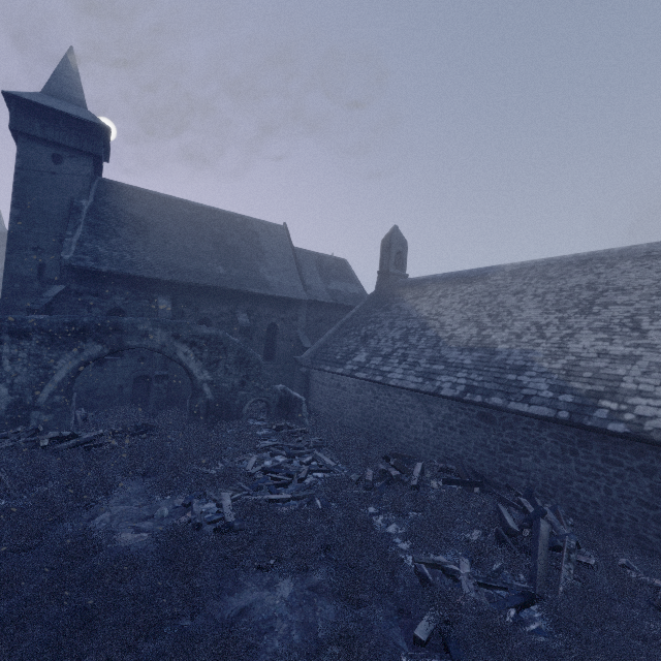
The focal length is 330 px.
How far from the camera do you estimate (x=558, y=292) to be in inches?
522

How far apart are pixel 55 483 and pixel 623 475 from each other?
14.1 meters

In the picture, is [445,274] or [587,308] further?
[445,274]

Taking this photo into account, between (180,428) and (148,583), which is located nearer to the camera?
(148,583)

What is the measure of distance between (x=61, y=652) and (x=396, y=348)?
1417 centimetres

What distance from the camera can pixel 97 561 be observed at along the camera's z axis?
5953 mm

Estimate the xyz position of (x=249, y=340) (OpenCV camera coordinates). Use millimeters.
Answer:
(-5113, 619, 20844)

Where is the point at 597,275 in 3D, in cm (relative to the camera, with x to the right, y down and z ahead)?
(1047, -217, 1296)

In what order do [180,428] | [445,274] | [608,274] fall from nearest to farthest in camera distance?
1. [608,274]
2. [180,428]
3. [445,274]

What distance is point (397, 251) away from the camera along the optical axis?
23.7 meters

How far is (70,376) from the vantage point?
41.8 feet

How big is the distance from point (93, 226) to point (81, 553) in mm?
16990

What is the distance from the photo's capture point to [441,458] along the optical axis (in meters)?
12.1

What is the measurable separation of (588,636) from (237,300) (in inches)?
760

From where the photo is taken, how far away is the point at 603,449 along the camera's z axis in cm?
821

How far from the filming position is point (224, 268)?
20672mm

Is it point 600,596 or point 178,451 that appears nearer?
point 600,596

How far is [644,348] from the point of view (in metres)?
9.21

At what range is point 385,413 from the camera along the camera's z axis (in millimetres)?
14609

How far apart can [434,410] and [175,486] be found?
29.4ft

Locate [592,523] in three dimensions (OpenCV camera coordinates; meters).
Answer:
(6.57, 4.83, 8.29)

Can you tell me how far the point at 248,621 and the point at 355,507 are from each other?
13.5 ft

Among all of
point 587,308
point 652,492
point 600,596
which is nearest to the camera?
point 600,596
